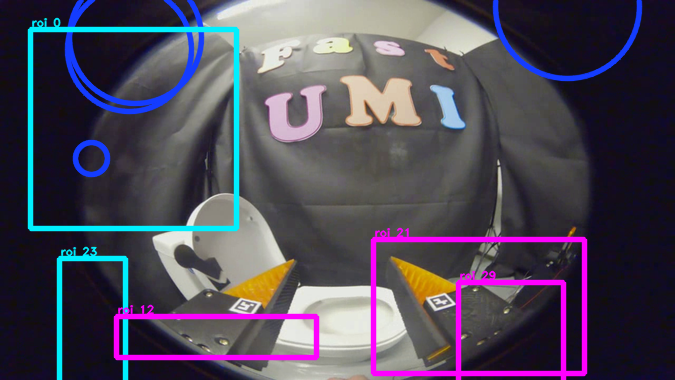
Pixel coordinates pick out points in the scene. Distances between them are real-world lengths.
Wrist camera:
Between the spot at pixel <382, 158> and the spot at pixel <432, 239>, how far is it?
Around 0.502 m
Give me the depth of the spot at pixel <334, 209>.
Around 0.756 m
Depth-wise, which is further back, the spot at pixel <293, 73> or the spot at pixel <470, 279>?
The spot at pixel <470, 279>
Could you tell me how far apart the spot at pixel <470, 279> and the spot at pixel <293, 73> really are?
Around 1.827 m
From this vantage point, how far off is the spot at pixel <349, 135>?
Around 0.717 m
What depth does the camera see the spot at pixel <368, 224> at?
Around 0.753 m
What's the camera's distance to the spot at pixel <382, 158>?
Around 0.725 m
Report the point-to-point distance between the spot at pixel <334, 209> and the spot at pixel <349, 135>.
Around 0.383 m
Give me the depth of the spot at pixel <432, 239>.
Around 0.735 m
